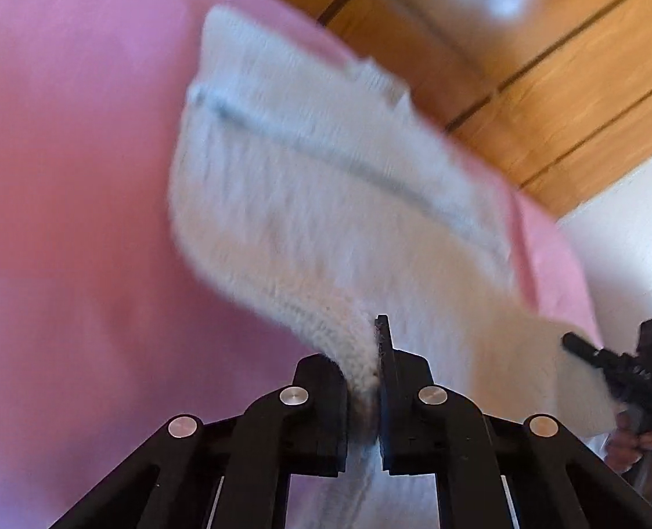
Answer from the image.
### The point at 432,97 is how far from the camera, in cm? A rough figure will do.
63 cm.

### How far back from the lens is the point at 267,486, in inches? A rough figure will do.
2 in.

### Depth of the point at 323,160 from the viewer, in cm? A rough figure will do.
29 cm.

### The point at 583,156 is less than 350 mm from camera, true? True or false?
False.

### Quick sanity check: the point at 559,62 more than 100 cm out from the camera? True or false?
False.

